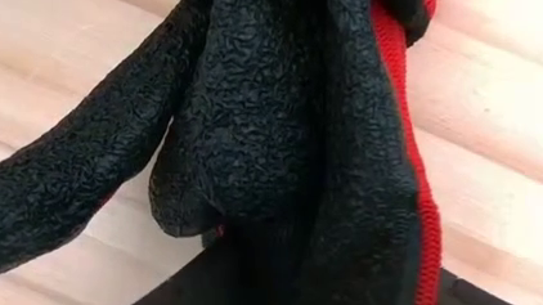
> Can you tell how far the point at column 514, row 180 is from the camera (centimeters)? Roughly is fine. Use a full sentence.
From the viewpoint of this photo, the point at column 514, row 180 is 12 centimeters away.
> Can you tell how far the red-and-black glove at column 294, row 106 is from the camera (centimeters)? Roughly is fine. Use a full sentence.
From the viewpoint of this photo, the red-and-black glove at column 294, row 106 is 7 centimeters away.
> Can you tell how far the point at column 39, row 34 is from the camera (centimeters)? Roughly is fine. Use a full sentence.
From the viewpoint of this photo, the point at column 39, row 34 is 13 centimeters away.
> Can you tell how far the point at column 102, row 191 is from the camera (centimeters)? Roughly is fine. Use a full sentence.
From the viewpoint of this photo, the point at column 102, row 191 is 8 centimeters away.
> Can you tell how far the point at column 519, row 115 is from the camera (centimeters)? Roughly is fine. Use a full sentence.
From the viewpoint of this photo, the point at column 519, row 115 is 12 centimeters away.
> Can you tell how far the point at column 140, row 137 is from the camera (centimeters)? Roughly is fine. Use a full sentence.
From the viewpoint of this photo, the point at column 140, row 137 is 8 centimeters away.
